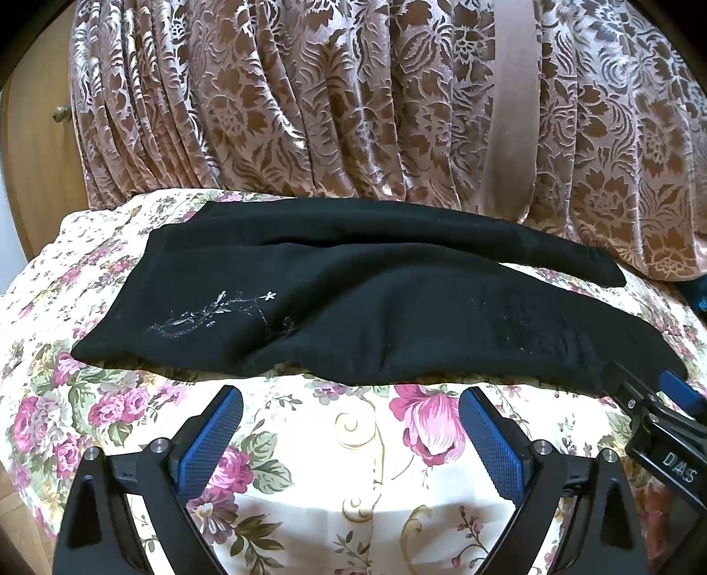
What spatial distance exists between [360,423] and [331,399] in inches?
1.02

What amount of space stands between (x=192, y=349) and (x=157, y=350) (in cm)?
3.3

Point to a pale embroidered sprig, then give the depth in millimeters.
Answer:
(210, 310), 217 millimeters

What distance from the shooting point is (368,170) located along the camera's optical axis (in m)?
0.500

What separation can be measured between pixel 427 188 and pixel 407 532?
0.542 metres

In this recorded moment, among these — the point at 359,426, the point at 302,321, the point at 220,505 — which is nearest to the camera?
the point at 220,505

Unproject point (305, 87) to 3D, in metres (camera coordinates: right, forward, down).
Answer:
(-0.082, 0.383, -0.356)

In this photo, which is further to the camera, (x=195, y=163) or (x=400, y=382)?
(x=195, y=163)

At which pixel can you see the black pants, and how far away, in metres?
(362, 323), 0.221 metres

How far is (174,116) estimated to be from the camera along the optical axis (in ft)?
1.293

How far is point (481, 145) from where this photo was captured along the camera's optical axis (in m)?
0.436

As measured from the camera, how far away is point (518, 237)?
36.7cm

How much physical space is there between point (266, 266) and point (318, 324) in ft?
0.327

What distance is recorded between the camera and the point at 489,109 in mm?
376

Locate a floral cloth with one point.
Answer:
(352,448)

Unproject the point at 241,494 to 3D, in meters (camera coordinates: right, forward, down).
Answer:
(-0.063, 0.111, 0.115)

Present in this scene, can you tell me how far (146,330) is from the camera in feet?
0.615

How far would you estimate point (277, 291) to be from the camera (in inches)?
8.71

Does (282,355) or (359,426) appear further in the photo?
(282,355)

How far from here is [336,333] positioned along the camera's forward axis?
213 millimetres
